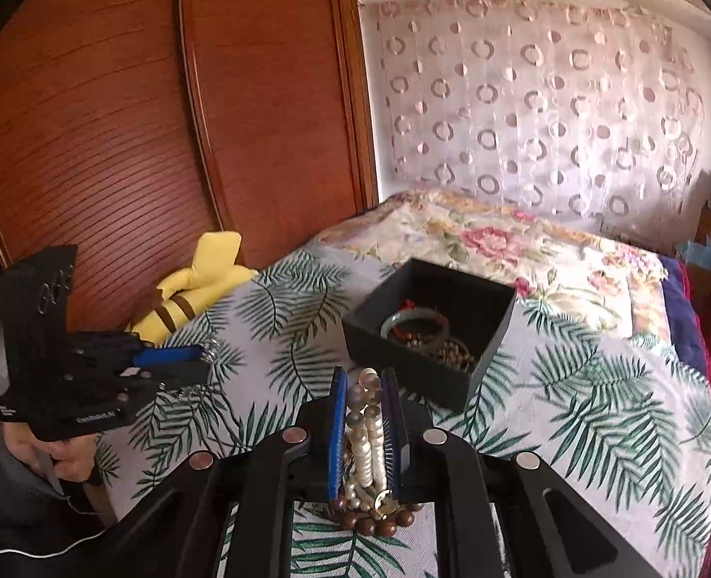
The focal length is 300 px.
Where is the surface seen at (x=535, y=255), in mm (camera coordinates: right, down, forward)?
(651, -128, 952)

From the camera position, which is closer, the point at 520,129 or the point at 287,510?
the point at 287,510

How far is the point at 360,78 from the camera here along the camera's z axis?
184.4 centimetres

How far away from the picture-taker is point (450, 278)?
1.046 feet

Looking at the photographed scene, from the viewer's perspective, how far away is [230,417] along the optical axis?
10.20 inches

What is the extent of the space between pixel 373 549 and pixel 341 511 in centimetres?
3.8

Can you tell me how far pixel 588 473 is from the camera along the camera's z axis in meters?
0.153

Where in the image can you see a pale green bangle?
(414, 320)

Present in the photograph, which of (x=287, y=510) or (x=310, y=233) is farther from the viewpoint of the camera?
(x=310, y=233)

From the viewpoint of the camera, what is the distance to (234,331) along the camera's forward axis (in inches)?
14.48

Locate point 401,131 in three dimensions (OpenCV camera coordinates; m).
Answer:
(0.340, -1.191, 2.043)

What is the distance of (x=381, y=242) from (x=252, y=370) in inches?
31.78

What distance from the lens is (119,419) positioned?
12.0cm

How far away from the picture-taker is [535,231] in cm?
110.6

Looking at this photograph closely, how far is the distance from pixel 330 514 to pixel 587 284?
100.2 cm

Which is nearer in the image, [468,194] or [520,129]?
[520,129]

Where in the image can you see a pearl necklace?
(365, 438)

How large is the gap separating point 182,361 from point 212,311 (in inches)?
9.75

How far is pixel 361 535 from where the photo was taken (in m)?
0.161
